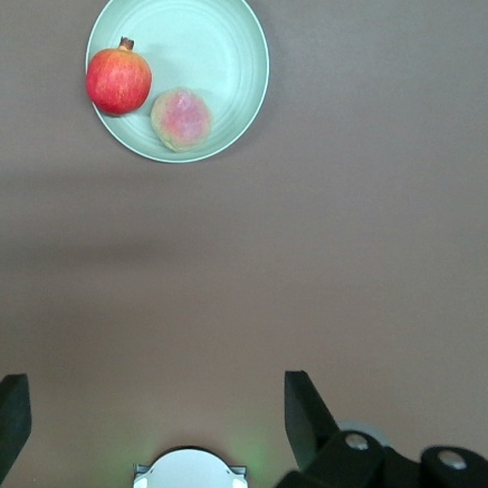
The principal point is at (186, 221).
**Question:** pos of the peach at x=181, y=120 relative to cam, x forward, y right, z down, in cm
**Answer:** [51.3, -0.5, -12.1]

